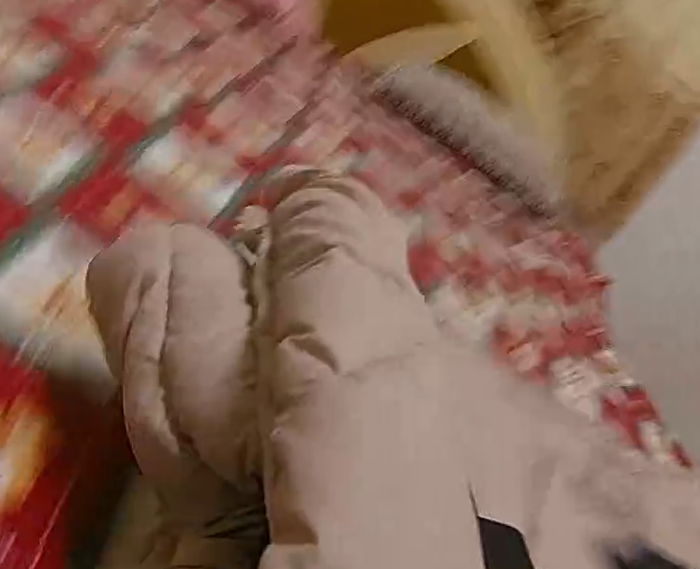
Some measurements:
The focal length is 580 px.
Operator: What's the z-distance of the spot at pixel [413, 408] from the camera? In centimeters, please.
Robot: I'd say 9.6 centimeters.
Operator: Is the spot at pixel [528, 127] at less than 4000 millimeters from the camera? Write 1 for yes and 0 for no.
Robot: 1
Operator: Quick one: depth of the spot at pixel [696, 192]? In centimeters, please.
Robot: It's about 175.8 centimeters away.
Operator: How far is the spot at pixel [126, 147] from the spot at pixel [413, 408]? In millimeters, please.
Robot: About 327 millimeters, straight-line.
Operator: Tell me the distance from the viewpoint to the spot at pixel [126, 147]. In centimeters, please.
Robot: The camera is 35.8 centimeters from the spot at pixel [126, 147].
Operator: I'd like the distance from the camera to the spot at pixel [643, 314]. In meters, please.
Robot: The camera is 1.967 meters from the spot at pixel [643, 314].
